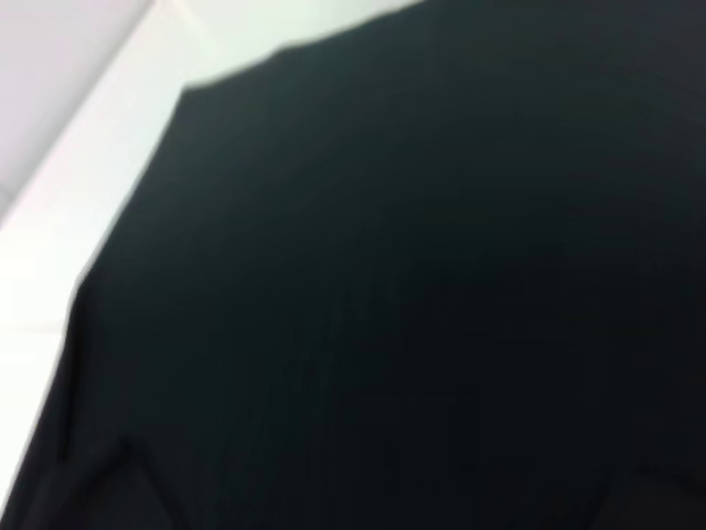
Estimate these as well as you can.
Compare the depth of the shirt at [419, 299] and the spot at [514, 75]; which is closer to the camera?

shirt at [419, 299]

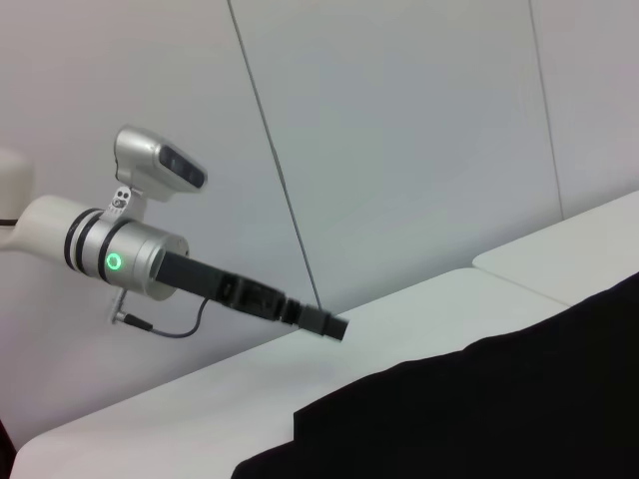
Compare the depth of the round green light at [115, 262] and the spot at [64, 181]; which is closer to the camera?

round green light at [115, 262]

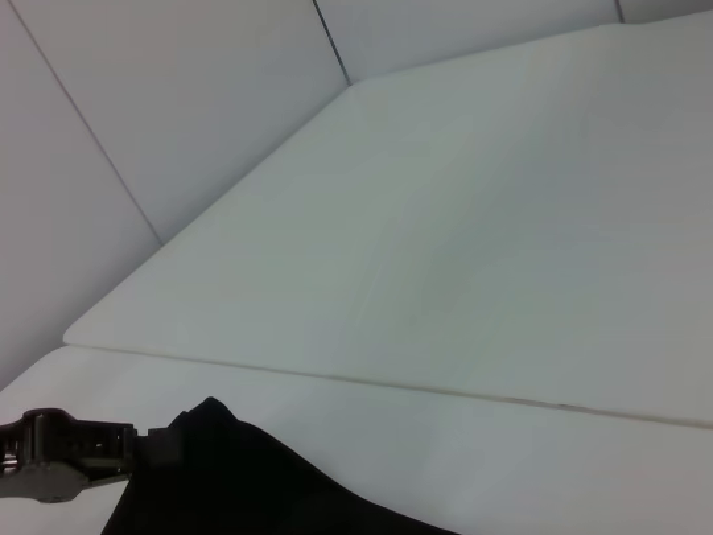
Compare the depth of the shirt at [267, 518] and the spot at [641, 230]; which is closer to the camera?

shirt at [267, 518]

